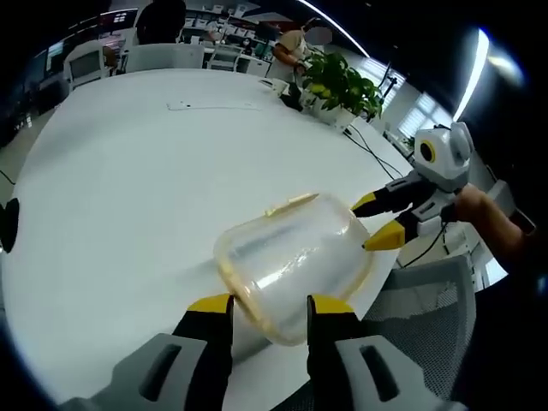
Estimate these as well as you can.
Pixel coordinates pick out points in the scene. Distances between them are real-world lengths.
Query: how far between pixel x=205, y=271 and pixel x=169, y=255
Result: About 4.4 cm.
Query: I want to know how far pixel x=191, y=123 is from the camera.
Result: About 33.6 cm.
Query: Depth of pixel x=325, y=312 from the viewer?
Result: About 8.3 cm.
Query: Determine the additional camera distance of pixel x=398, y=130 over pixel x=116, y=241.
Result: About 369.7 cm.
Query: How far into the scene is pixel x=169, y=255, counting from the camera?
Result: About 17.3 cm.
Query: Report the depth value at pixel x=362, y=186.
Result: About 46.2 cm.
